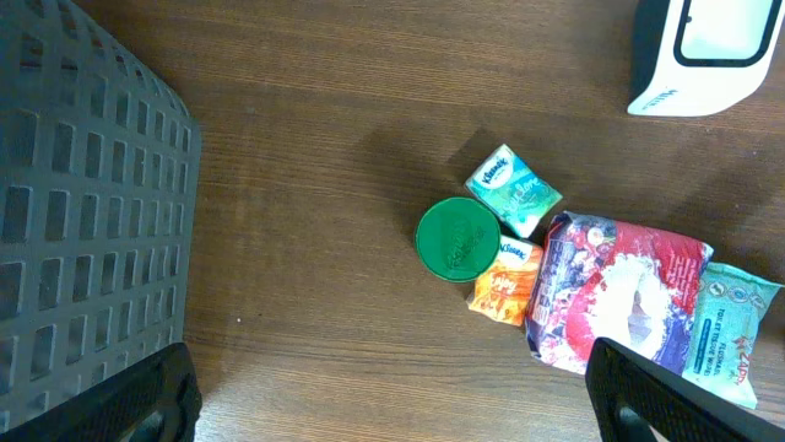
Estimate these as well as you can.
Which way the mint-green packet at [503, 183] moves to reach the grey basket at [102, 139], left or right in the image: left.
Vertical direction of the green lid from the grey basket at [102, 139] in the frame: down
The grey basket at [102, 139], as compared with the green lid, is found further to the left in the image.
